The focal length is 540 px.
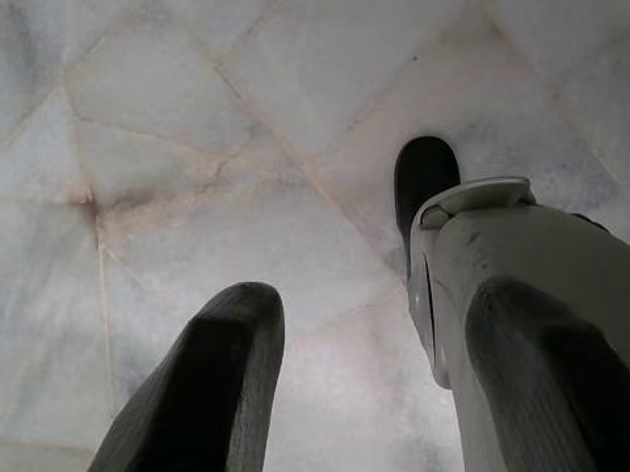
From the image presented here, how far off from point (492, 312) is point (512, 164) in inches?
22.33

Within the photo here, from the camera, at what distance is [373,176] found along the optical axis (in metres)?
0.62

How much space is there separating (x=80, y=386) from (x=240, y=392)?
0.73 meters

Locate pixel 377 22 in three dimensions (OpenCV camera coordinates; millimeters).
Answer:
(71, -239, 610)

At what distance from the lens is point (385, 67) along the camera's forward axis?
0.62 metres

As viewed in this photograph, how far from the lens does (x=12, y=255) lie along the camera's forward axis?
0.69m

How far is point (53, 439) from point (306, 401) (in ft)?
1.17

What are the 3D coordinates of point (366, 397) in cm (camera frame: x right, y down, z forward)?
(6.5, 20.3, 65.8)

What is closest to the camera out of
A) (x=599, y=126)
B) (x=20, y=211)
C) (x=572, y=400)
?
(x=572, y=400)

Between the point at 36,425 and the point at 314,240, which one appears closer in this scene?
the point at 314,240

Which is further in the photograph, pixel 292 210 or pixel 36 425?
pixel 36 425

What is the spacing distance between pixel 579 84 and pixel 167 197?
0.49 meters

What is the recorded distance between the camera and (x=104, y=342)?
0.69 meters

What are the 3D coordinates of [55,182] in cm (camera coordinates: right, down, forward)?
(-31.4, -6.4, 66.6)

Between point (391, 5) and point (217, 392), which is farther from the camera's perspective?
point (391, 5)

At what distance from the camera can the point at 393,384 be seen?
0.65 m

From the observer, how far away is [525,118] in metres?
0.60

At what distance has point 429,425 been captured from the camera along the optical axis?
2.141 feet

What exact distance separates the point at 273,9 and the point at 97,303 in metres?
0.42

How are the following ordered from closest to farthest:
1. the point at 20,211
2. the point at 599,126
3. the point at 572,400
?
the point at 572,400, the point at 599,126, the point at 20,211

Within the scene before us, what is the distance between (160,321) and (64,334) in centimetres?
13.3

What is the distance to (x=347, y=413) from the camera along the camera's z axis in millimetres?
665

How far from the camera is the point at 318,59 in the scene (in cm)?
61.9
